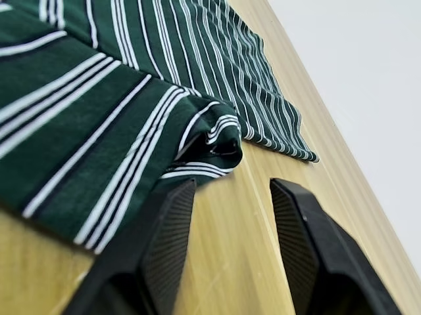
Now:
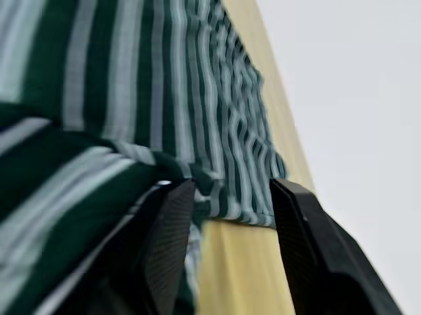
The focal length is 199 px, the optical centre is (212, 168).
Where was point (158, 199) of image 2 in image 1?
on the gripper
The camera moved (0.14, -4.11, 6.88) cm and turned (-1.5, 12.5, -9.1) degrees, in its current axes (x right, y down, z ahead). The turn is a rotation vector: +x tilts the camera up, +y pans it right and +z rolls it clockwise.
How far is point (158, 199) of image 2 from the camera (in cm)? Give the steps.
In image 1: it moves with the camera, so can't triangulate
Estimated depth: about 7.1 cm
